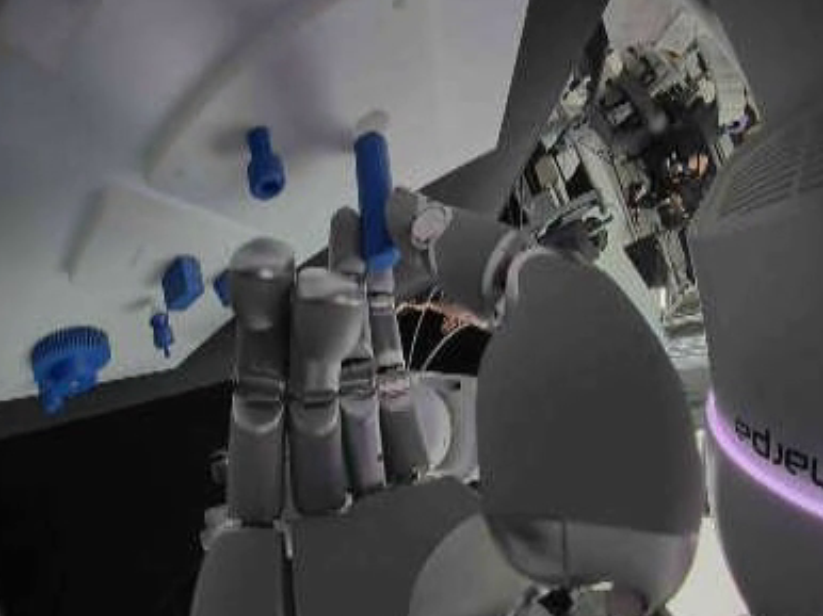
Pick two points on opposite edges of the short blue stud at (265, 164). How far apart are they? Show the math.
Physical span ≈ 2.3 cm
Opposite edges: (265, 126), (265, 201)
Span in the image = 201 - 126 = 75 px
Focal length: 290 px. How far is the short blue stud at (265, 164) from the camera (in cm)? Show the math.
Distance from the camera = focal length * physical span / span in the image = 290 * 2.3 / 75 = 8.9 cm
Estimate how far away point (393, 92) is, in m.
0.110
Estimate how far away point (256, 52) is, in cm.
6.1
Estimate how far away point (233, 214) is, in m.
0.117
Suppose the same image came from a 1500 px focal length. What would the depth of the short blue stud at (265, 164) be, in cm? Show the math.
Distance from the camera = focal length * physical span / span in the image = 1500 * 2.3 / 75 = 46.0 cm
